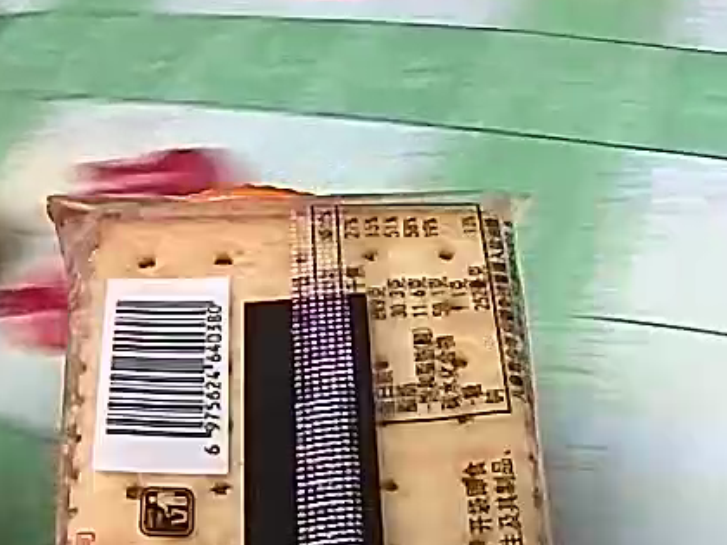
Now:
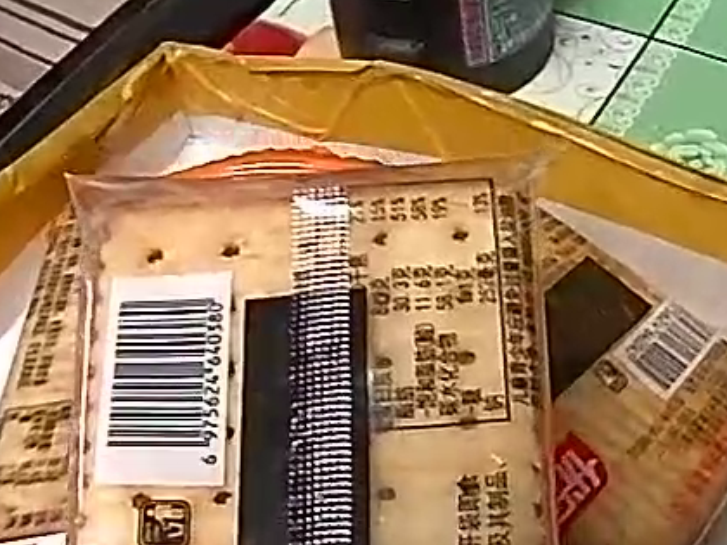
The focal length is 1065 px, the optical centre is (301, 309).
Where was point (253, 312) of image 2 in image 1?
moved
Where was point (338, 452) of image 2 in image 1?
moved
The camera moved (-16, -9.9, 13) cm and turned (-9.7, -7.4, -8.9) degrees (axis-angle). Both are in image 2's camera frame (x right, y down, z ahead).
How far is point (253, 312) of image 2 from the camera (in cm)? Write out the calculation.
In image 1: it moved, so can't triangulate
Estimated depth ~ 12.7 cm
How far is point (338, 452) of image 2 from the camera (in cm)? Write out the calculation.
In image 1: it moved, so can't triangulate
Estimated depth ~ 11.6 cm
